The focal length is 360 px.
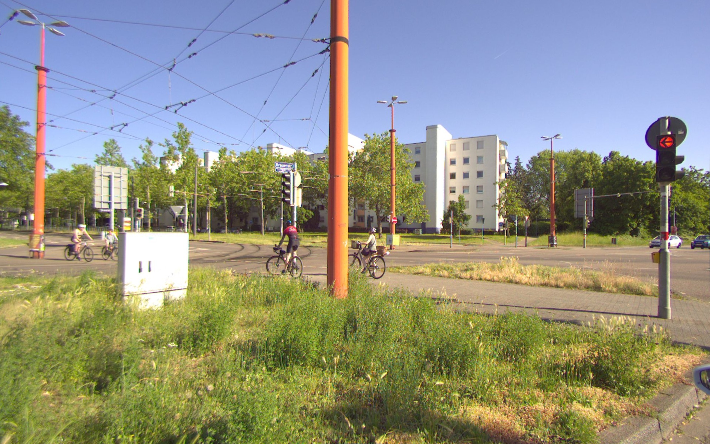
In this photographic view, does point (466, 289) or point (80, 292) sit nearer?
point (80, 292)

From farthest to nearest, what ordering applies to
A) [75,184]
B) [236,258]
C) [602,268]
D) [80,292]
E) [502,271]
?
[75,184], [236,258], [502,271], [602,268], [80,292]

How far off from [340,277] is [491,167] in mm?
68210

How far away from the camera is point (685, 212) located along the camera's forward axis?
2377 inches

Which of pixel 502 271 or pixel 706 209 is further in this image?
pixel 706 209

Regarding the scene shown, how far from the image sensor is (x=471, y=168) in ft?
234

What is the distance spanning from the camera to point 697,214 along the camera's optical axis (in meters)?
68.2

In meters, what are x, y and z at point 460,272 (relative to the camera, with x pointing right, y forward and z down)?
(3.41, 12.04, 1.53)

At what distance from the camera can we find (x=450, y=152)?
73328 millimetres

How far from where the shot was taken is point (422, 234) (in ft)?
205

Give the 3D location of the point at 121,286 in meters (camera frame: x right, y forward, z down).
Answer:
(-4.17, 6.42, 1.04)

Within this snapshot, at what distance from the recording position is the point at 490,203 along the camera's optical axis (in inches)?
2338

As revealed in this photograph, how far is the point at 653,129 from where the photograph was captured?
22.3 feet

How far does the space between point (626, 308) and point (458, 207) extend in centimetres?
5426

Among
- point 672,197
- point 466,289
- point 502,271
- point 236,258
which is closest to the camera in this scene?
point 466,289

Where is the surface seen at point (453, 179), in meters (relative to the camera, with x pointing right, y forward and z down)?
(19.28, 72.87, -8.70)

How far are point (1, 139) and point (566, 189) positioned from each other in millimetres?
98551

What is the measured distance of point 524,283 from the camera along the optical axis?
10.4m

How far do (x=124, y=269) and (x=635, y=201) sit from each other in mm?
67405

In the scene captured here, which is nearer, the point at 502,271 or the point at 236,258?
the point at 502,271

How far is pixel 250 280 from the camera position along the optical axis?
790cm

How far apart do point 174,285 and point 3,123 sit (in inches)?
2764

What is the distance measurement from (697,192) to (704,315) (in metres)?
89.9
